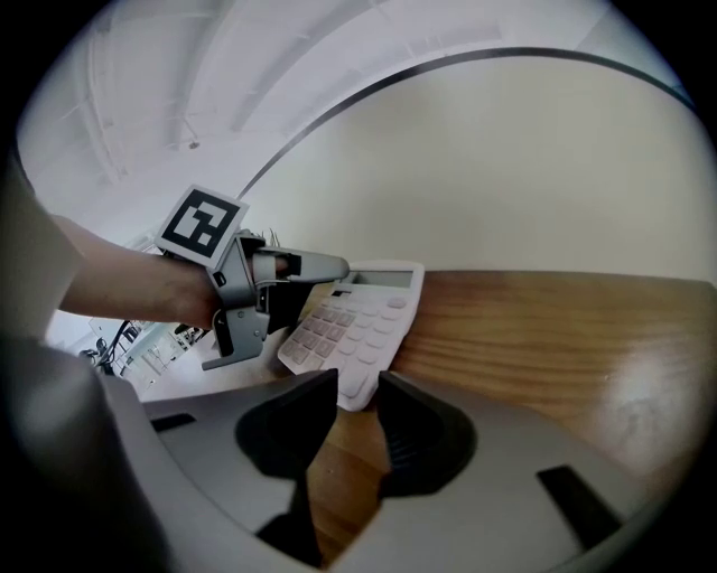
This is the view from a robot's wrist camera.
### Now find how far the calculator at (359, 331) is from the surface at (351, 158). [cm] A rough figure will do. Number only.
22

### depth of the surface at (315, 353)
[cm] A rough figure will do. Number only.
15

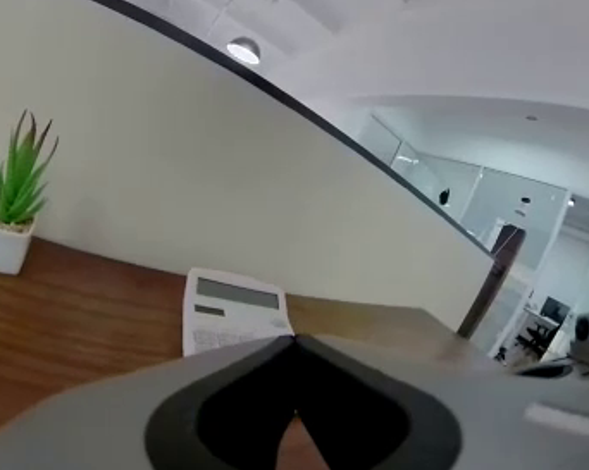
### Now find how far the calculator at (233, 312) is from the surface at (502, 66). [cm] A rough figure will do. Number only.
285

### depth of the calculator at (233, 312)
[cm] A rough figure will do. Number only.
25

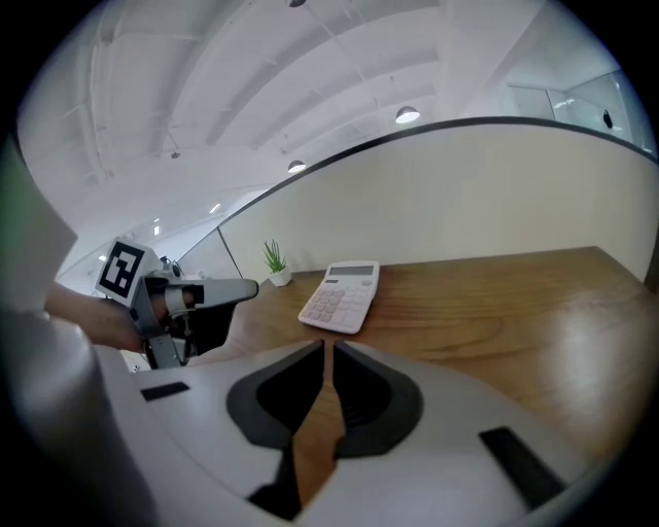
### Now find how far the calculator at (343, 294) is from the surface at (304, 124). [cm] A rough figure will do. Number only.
489

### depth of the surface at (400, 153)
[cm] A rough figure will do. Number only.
23

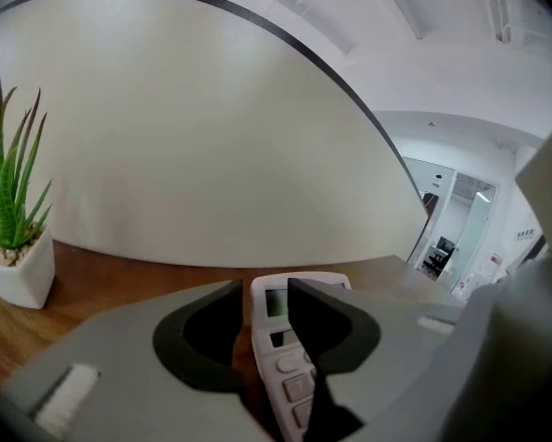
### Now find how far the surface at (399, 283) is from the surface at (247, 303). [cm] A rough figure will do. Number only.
39

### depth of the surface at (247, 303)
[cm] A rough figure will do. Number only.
15

